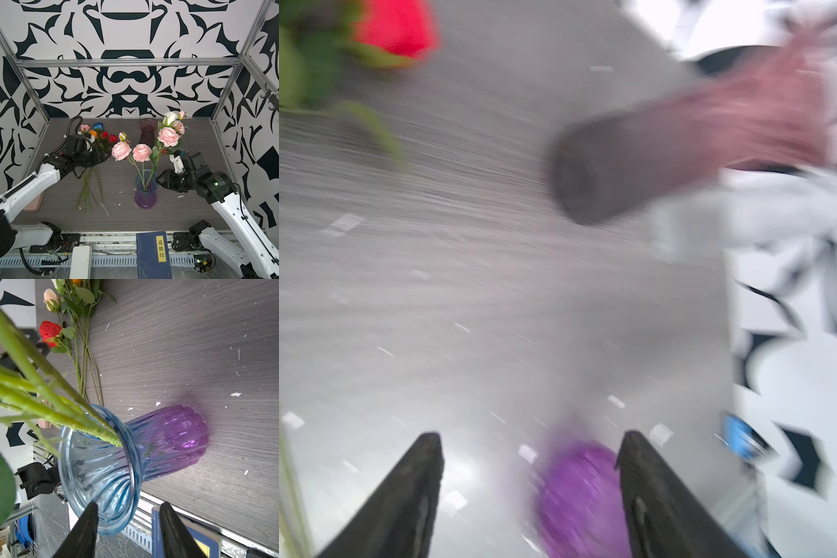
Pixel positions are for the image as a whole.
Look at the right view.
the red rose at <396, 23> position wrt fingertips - Left by 84 millimeters, up by 126 millimeters, forward by 192 millimeters.
